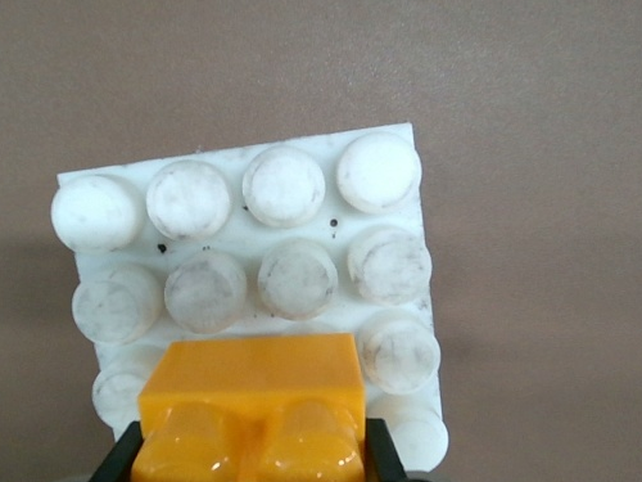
(1) Measure the straight-line distance from the spot at pixel (x=107, y=265) to the yellow block at pixel (x=251, y=433). Use cm.
Solution: 8.3
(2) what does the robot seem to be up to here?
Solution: placing or removing a toy brick on a studded plate
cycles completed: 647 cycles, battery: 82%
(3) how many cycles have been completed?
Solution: 647 cycles
(4) how far away is the yellow block at pixel (x=251, y=433) from the camera in this shot
Use cm.
Solution: 13.4
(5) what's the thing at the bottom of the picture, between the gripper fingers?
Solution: an orange-yellow toy brick
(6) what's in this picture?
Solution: an orange-yellow toy brick held in dark gripper fingers over a scuffed white studded plate on a plain brown surface.
